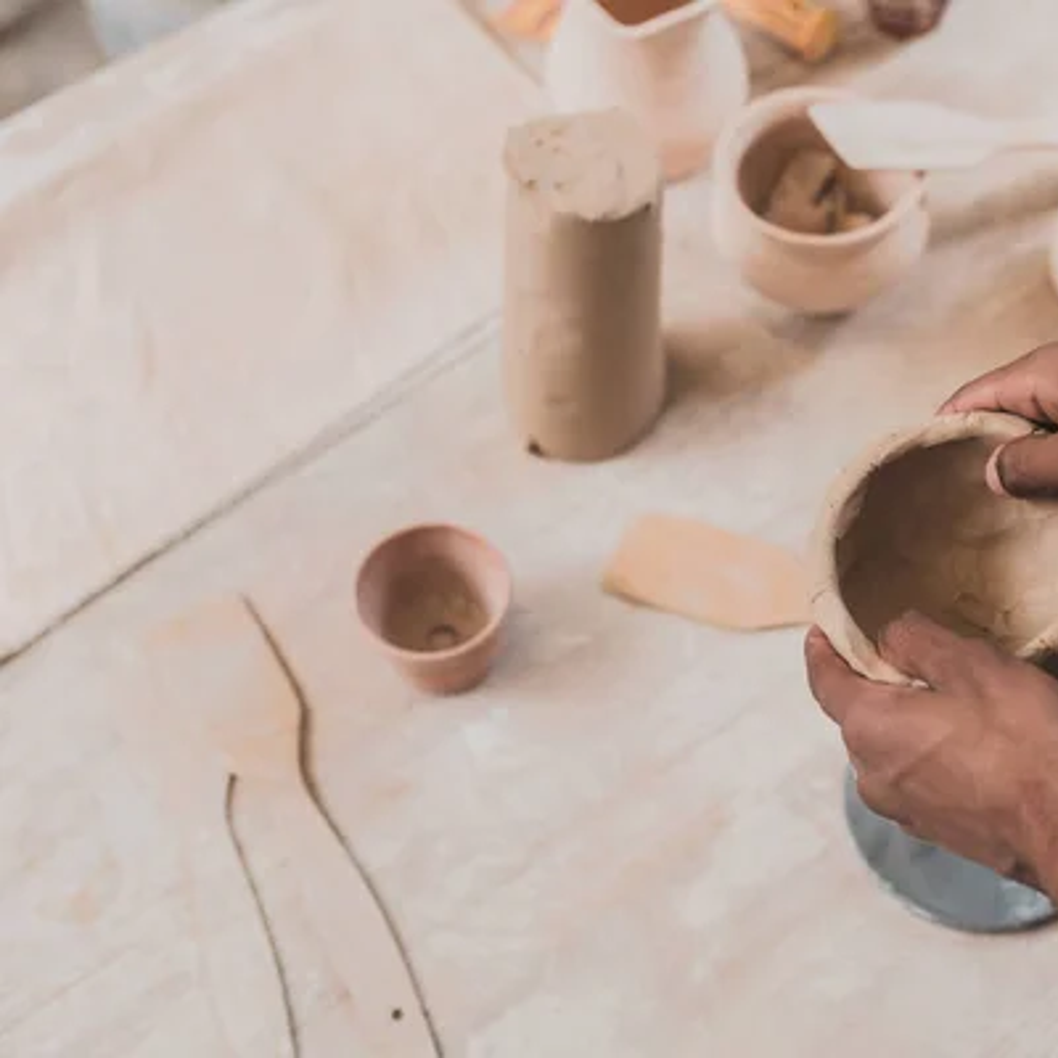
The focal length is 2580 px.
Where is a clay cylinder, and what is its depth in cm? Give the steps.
Pixel: (583, 286)
Edge pixels: (583, 115), (583, 458)
Span in pixels = 458 − 115 = 343 px
True span ≈ 17.8 cm
Depth = focal length × true span / span in pixels = 2580 × 17.8 / 343 = 133.9 cm
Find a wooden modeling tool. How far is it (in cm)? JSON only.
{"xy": [929, 136], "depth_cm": 145.0}
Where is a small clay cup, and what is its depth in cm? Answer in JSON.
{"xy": [966, 554], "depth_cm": 118.7}
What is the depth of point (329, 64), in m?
1.550
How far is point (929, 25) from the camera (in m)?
1.591
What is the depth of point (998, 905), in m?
1.285
